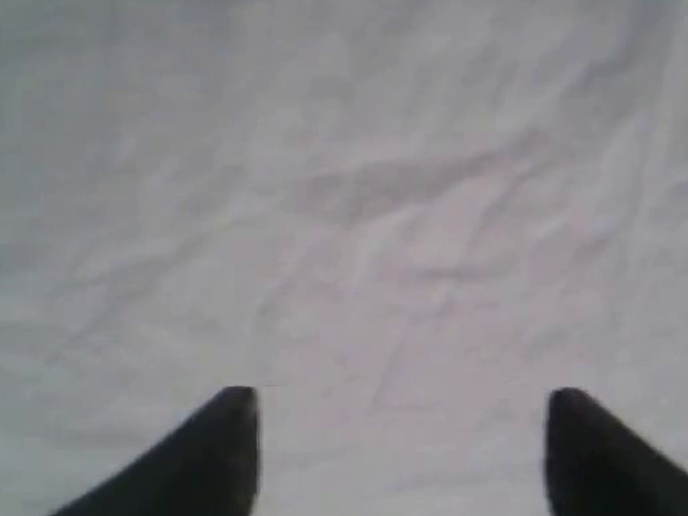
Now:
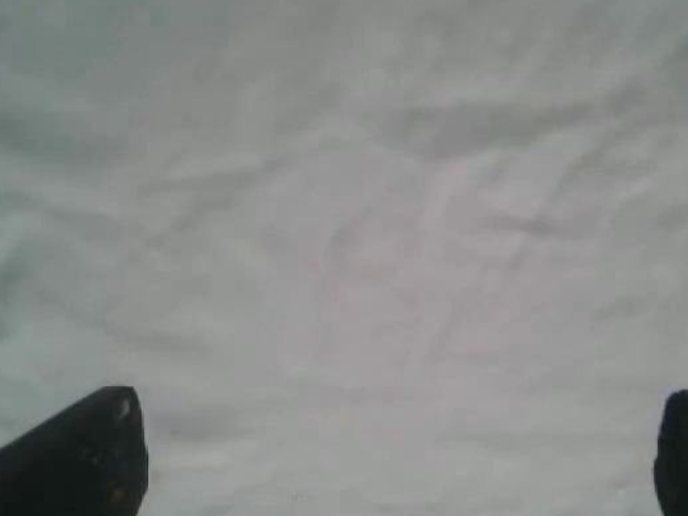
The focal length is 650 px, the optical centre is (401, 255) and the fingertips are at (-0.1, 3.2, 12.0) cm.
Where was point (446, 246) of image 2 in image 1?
[372, 304]
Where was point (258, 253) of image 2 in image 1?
[182, 336]
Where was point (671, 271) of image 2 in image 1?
[590, 298]
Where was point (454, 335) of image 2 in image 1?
[393, 386]
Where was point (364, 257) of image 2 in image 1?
[292, 325]
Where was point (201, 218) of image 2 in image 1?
[118, 310]
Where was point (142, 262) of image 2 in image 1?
[63, 362]
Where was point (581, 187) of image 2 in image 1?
[498, 230]
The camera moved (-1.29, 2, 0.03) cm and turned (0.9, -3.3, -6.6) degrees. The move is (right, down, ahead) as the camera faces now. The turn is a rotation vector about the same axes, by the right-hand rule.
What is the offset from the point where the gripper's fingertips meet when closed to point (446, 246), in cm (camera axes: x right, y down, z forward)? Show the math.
Same point in image 1: (372, 304)
Lens distortion: small
Corrected for the turn = (372, 304) rotated by (-0.9, 3.3, 6.6) degrees = (403, 313)
Parallax in y = 313 − 246 = 67 px
Pixels from centre = 313 − 255 = 58 px
Depth = (focal length × move down − pixels from centre × move ahead) / parallax = (650 × 2 − 58 × 0.03) / 67 = (1300 − 1.74) / 67 = 1298.26 / 67 = 19.4 cm
Right of the camera = (x − centre x) × depth / focal length = (446 − 401) × 19.4 / 650 = 1.3 cm
Down from the camera = (y − centre y) × depth / focal length = (246 − 255) × 19.4 / 650 = -0.3 cm
Offset = (right, down, depth) − fingertips = (1.3, -0.3, 19.4) − (-0.1, 3.2, 12.0) = (1.4, -3.5, 7.4) cm
Is that point where the fingertips would close? no
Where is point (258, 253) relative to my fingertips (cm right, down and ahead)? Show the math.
Same point in image 1: (182, 336)
Lens distortion: small
Corrected for the turn = (182, 336) rotated by (-0.9, 3.3, 6.6) degrees = (214, 322)
Parallax in y = 322 − 253 = 69 px
Pixels from centre = 322 − 255 = 67 px
Depth = (focal length × move down − pixels from centre × move ahead) / parallax = (650 × 2 − 67 × 0.03) / 69 = (1300 − 2.01) / 69 = 1297.99 / 69 = 18.8 cm
Right of the camera = (x − centre x) × depth / focal length = (258 − 401) × 18.8 / 650 = -4.1 cm
Down from the camera = (y − centre y) × depth / focal length = (253 − 255) × 18.8 / 650 = -0.1 cm
Offset = (right, down, depth) − fingertips = (-4.1, -0.1, 18.8) − (-0.1, 3.2, 12.0) = (-4.0, -3.3, 6.8) cm
Is that point where the fingertips would close? no
